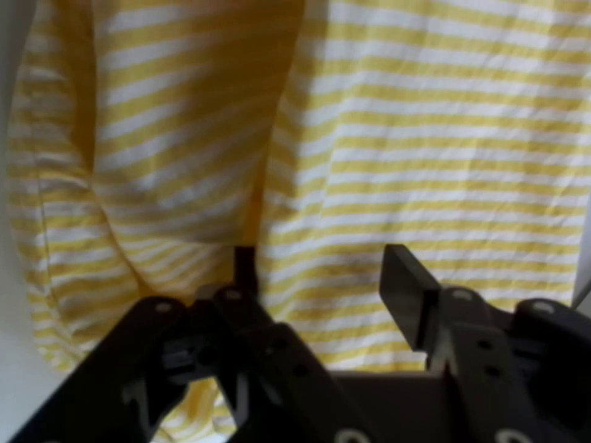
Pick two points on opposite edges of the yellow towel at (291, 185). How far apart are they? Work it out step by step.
Actual span ≈ 19.8 cm
Opposite edges: (8, 185), (590, 185)
Apparent span = 590 - 8 = 582 px
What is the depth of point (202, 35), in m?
0.12
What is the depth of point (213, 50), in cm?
12.6
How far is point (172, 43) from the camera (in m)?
0.12
